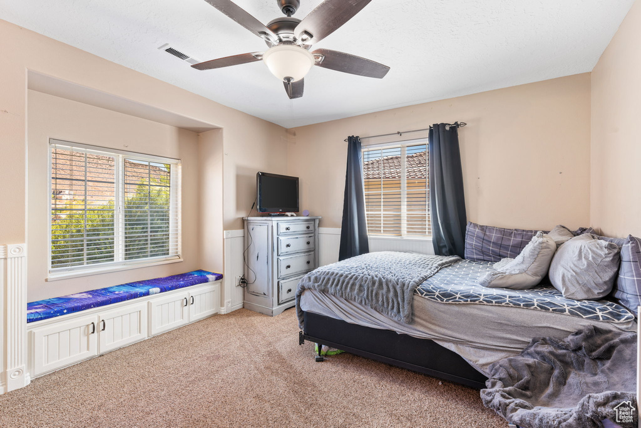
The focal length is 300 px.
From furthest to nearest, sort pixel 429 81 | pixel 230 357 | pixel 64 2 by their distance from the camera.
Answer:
pixel 429 81 > pixel 230 357 > pixel 64 2

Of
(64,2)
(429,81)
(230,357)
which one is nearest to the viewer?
(64,2)

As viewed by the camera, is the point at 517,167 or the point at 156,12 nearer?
the point at 156,12

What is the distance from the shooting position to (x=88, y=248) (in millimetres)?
2902

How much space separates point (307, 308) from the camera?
8.27ft

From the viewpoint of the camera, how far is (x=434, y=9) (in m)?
1.94

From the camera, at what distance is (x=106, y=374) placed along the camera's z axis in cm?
228

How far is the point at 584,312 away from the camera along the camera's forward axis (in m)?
1.63

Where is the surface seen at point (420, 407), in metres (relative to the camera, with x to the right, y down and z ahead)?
(0.62, 1.19, 1.84)

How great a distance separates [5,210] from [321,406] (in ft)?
8.22

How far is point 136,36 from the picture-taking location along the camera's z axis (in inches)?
88.6

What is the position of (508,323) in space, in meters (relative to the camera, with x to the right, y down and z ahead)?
(1.09, 0.64, 1.74)

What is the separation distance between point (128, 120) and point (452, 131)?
353cm

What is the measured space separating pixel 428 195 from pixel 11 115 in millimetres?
3792

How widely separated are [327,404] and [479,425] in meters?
0.87

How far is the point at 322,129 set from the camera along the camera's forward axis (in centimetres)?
438

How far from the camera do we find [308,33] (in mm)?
1707

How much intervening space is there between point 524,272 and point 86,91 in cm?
374

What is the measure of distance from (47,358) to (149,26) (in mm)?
2579

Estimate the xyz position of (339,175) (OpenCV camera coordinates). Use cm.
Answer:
(27, -55, 422)

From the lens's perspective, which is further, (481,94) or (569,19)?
(481,94)

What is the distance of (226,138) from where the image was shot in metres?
3.66

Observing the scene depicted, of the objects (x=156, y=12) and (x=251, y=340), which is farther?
(x=251, y=340)
